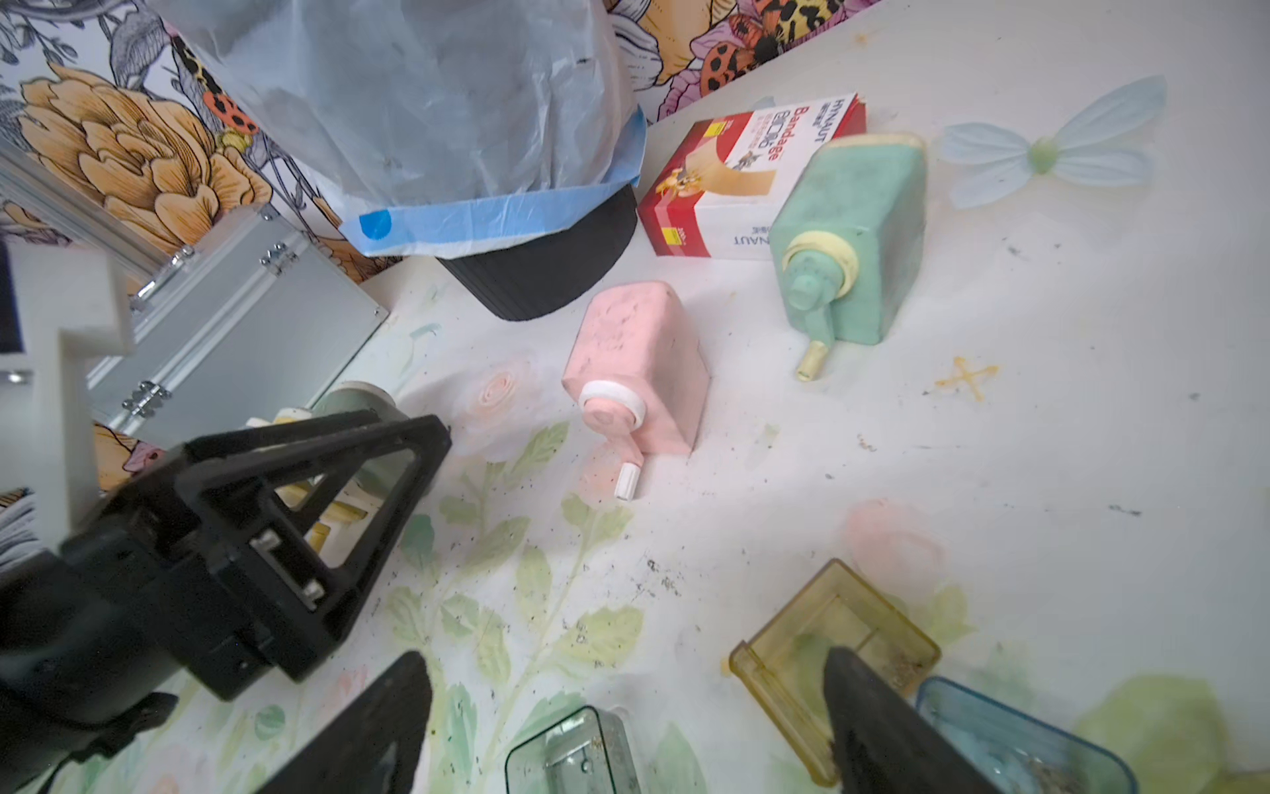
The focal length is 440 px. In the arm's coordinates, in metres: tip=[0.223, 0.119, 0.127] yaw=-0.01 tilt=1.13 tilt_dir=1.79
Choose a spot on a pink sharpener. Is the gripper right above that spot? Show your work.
Pink sharpener: at (637, 376)
Where the gripper would land: (758, 710)
Offset right in the image ≈ -0.020 m
Offset up in the image ≈ 0.124 m
Image right, in the arm's axes = (cos(yaw), sin(yaw)) = (cos(-0.01), sin(-0.01)) = (1.000, -0.010)
Image up, in the arm's axes = (-sin(yaw), cos(yaw)) = (0.010, 1.000)
Move = offset right × image right + offset up × image up = -0.020 × (1.000, -0.010) + 0.124 × (0.010, 1.000) = (-0.019, 0.124) m
New position = tip + move = (0.223, 0.119) + (-0.019, 0.124) = (0.204, 0.243) m
Length of the move = √((-0.019)² + 0.124²) = 0.125 m
Lined up (within 0.02 m)? 0.125 ≥ 0.02, so no
